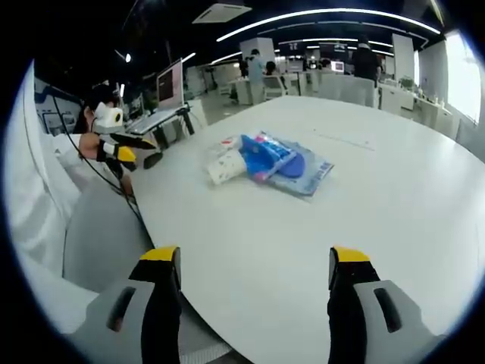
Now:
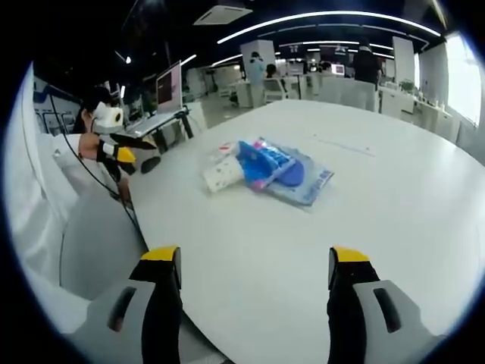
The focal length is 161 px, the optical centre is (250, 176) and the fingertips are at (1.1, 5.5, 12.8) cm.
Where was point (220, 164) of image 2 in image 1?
[222, 157]
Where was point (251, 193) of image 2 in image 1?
[253, 185]
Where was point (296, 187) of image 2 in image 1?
[297, 179]
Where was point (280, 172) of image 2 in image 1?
[281, 164]
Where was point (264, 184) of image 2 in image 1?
[266, 176]
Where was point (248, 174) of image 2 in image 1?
[250, 166]
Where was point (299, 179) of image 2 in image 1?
[300, 171]
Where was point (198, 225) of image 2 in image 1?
[201, 217]
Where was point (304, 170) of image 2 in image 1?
[304, 162]
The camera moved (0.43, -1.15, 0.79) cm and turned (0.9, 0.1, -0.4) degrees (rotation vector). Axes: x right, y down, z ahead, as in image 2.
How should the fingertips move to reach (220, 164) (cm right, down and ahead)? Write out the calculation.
In image 1: (222, 157)
Lens distortion: small
With the camera's turn undone = (222, 157) rotated by (-0.9, -0.1, 0.4) degrees = (222, 159)
Disparity in y = 159 − 164 = -5 px, too small to triangulate
Depth by eye ≈ 36.0 cm
Right of the camera ≈ -7.0 cm
Down from the camera ≈ -2.8 cm
Offset = (right, down, depth) − fingertips = (-7.0, -2.8, 36.0) − (1.1, 5.5, 12.8) = (-8.1, -8.3, 23.2) cm
Is that point where the fingertips would close? no
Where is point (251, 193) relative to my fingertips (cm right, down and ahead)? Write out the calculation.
In image 1: (253, 185)
Lens distortion: small
With the camera's turn undone = (253, 185) rotated by (-0.9, -0.1, 0.4) degrees = (253, 188)
Disparity in y = 188 − 193 = -5 px, too small to triangulate
Depth by eye ≈ 35.5 cm
Right of the camera = (x − centre x) × depth / focal length = (251 − 250) × 35.5 / 161 = 0.2 cm
Down from the camera = (y − centre y) × depth / focal length = (193 − 176) × 35.5 / 161 = 3.7 cm
Offset = (right, down, depth) − fingertips = (0.2, 3.7, 35.5) − (1.1, 5.5, 12.8) = (-0.9, -1.8, 22.7) cm
Is that point where the fingertips would close? no
